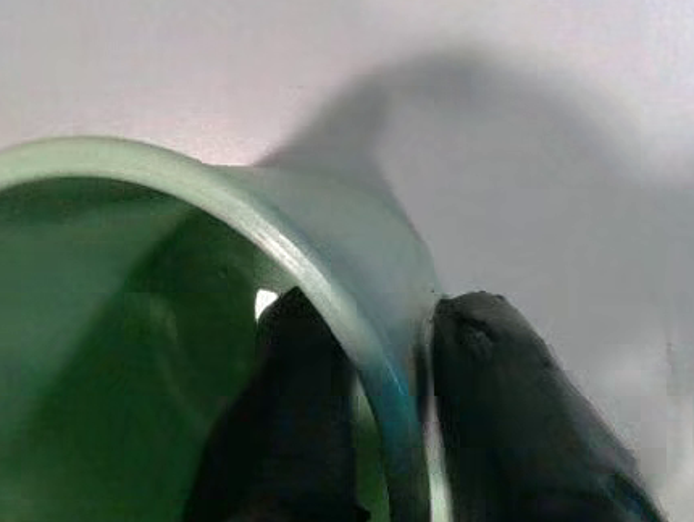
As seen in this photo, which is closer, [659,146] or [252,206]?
[252,206]

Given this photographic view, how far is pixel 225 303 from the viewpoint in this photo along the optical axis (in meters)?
0.14

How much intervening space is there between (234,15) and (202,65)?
0.047 ft

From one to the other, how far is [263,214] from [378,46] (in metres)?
0.09

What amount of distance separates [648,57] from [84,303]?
0.404ft

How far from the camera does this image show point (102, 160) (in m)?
0.07

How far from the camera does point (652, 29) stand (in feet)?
0.44

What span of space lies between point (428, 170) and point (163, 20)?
75 millimetres

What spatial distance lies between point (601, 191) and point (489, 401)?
88 mm

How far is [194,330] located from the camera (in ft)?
0.48

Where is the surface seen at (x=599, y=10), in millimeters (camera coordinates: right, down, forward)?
(52, -52, 137)

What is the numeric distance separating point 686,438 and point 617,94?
0.08 metres

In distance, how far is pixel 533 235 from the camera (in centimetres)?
14.7

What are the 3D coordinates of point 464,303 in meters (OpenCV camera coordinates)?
(0.015, 0.005, 0.084)

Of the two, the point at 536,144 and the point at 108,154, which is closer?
the point at 108,154

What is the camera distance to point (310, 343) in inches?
3.04

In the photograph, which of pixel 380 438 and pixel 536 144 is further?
pixel 536 144

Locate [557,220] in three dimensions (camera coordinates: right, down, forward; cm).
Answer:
(4.6, -0.9, 14.6)

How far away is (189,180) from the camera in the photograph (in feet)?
0.24

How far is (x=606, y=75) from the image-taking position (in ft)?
0.45

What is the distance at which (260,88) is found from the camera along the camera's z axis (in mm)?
157
